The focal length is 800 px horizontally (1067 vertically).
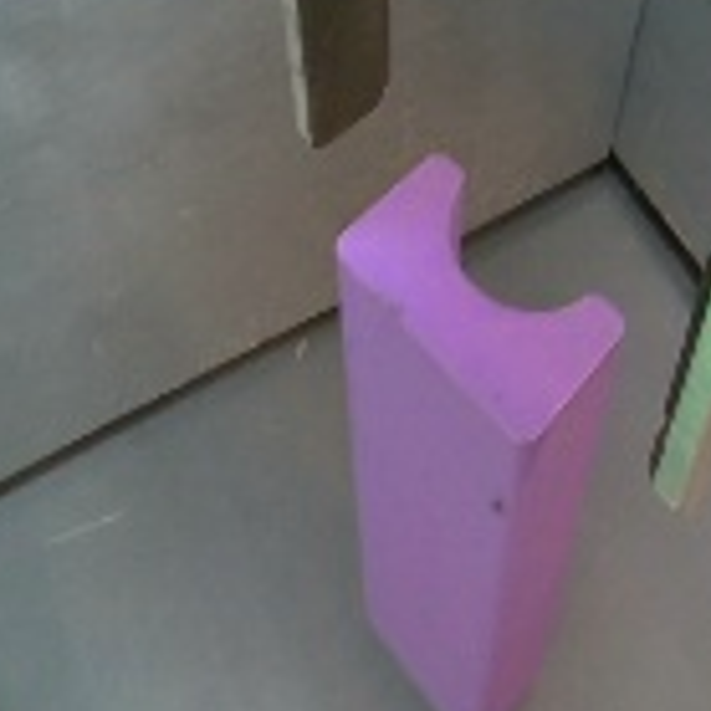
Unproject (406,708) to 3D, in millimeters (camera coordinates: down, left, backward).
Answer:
(96, -19, -285)

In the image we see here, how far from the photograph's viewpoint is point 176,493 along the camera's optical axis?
1.094 ft

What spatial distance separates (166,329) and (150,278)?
0.055 feet

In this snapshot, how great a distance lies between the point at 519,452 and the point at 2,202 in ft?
0.788

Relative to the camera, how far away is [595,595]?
300 mm

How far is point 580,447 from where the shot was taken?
185mm

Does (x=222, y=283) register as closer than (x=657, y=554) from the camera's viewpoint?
No

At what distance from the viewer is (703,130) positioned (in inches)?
14.41

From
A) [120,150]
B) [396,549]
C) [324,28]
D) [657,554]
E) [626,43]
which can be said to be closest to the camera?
[324,28]

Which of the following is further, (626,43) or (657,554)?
(626,43)

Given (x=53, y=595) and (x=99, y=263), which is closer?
(x=53, y=595)

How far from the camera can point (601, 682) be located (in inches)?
11.16

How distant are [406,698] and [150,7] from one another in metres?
0.224

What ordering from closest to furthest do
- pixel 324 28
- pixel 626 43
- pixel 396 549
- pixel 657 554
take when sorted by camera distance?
pixel 324 28 → pixel 396 549 → pixel 657 554 → pixel 626 43

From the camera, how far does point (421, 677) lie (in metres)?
0.280

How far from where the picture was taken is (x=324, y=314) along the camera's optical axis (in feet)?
1.222

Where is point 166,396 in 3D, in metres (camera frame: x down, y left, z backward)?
(0.014, 0.080, -0.356)

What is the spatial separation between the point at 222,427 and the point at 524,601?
0.170 metres

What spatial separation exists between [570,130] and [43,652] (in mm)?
290

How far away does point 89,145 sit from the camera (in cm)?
33.0

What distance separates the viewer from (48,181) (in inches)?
12.90

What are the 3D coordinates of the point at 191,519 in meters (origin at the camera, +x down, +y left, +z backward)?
(0.050, 0.065, -0.327)

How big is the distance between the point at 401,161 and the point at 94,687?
208 millimetres
